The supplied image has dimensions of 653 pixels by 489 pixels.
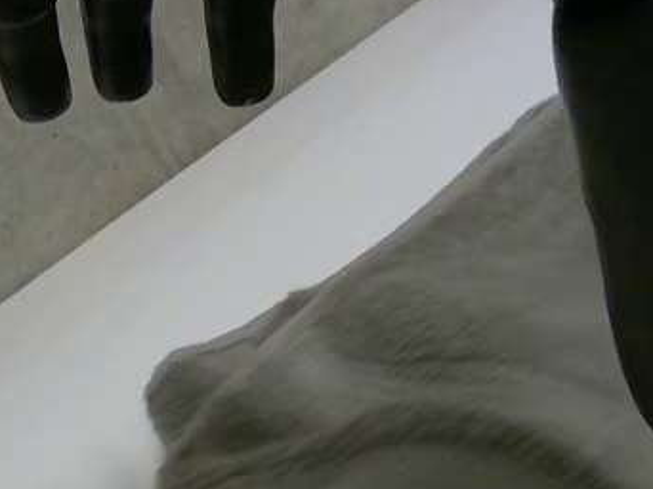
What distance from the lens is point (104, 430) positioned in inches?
15.36

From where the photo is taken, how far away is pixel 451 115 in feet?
1.868

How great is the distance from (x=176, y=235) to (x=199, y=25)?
0.226 m

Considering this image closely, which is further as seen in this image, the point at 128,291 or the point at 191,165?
the point at 191,165

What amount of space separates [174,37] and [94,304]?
0.907 feet

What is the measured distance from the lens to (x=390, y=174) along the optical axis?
52.4 cm

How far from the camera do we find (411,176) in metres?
0.511

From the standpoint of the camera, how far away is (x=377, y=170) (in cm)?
53.4

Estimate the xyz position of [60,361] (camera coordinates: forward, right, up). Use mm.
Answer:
(475, -175, -77)

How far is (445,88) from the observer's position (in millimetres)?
616

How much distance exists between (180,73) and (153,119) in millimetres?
49

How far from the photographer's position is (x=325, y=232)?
0.487 metres

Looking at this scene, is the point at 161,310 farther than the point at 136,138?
No

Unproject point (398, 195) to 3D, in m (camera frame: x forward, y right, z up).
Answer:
(0.494, 0.045, 0.030)

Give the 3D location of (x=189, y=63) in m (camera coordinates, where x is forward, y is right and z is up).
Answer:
(0.693, -0.125, 0.163)

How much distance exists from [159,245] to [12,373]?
14.5 centimetres

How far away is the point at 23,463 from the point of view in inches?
15.49

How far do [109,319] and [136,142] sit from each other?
224mm

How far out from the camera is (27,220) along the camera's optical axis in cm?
61.6

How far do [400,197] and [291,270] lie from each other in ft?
0.285
